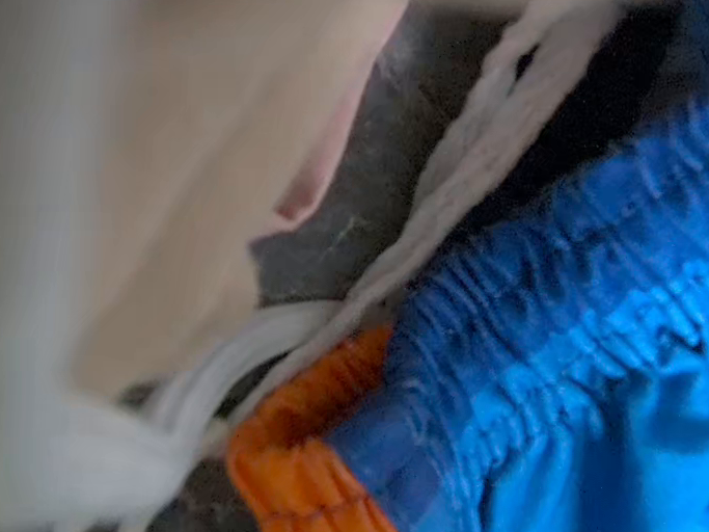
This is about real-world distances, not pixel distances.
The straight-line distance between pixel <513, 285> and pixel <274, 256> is 0.030 m.
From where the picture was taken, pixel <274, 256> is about 0.090 m away.
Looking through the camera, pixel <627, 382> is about 0.087 m away.
